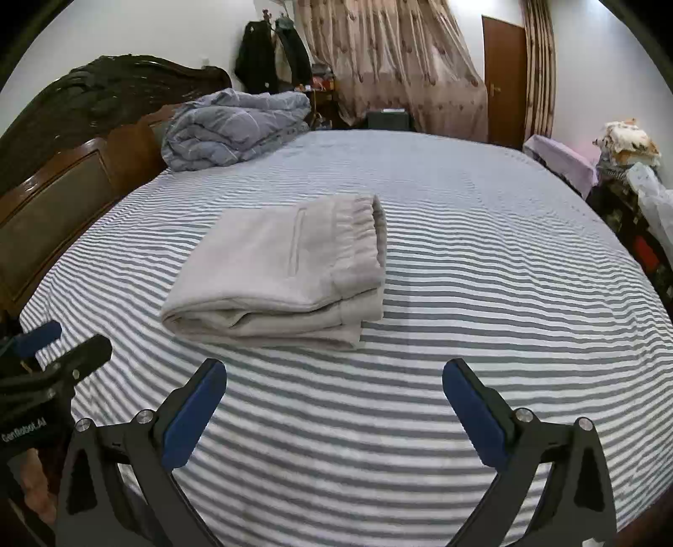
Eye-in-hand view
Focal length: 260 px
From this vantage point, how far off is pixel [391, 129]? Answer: Somewhere near 262.5 cm.
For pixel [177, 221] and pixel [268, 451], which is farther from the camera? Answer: That's pixel [177, 221].
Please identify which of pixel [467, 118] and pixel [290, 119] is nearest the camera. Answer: Looks like pixel [290, 119].
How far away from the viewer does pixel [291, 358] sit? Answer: Around 26.1 cm.
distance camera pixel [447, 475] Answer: About 16.0 cm.
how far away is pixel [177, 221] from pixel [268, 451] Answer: Around 57.6 cm.
